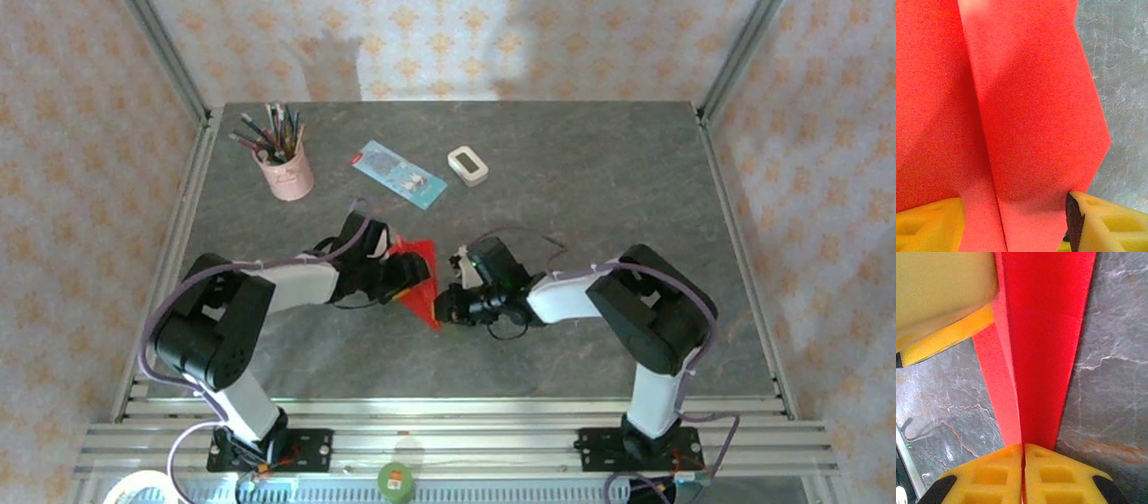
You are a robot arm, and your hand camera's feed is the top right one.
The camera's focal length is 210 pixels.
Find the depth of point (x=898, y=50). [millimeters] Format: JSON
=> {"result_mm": 60}
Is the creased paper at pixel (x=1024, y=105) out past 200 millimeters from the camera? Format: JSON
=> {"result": false}
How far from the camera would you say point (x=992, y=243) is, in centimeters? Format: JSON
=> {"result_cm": 10.3}
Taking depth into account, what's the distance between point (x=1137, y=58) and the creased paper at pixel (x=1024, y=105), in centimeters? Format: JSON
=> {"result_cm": 14.8}
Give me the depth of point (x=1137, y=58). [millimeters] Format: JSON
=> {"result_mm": 181}
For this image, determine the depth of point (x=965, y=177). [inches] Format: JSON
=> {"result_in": 3.3}
